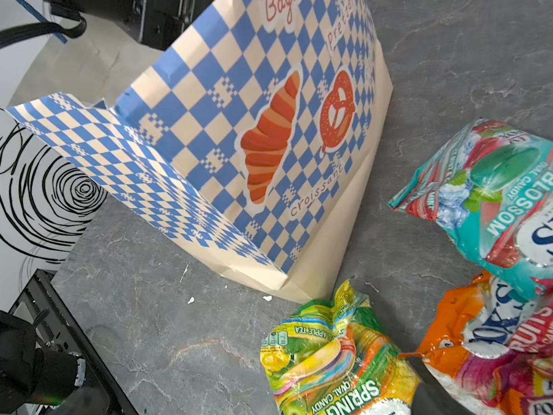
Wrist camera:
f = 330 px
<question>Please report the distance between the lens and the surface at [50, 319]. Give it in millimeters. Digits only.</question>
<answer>553</answer>
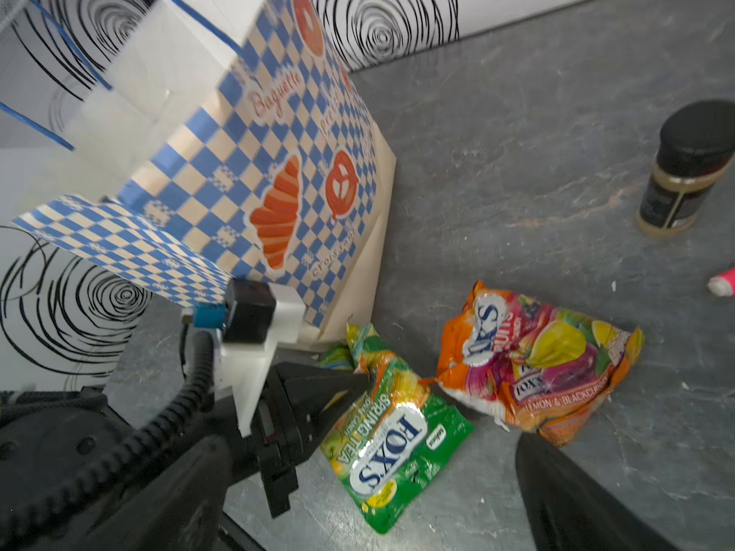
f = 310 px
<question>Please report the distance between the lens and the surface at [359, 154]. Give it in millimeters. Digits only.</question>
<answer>290</answer>
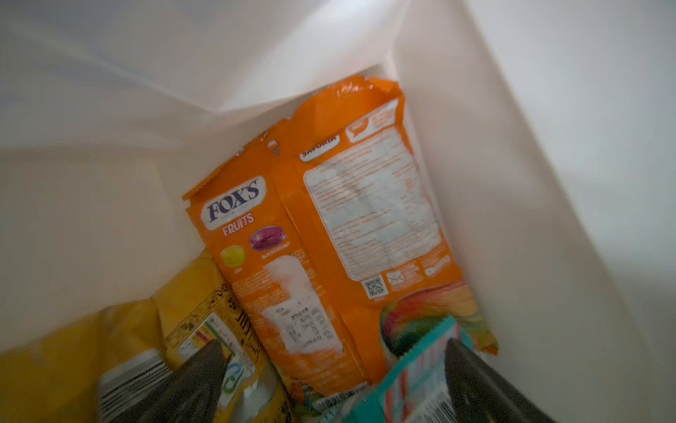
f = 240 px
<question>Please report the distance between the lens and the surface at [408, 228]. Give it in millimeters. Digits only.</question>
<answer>125</answer>
